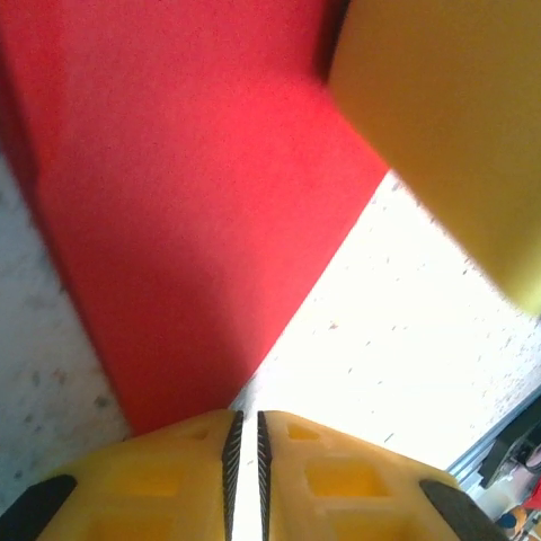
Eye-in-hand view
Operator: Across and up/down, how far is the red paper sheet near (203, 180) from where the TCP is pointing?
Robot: left by 0.6 centimetres; up by 5.7 centimetres
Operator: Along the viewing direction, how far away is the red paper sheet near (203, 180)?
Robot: 5.9 centimetres
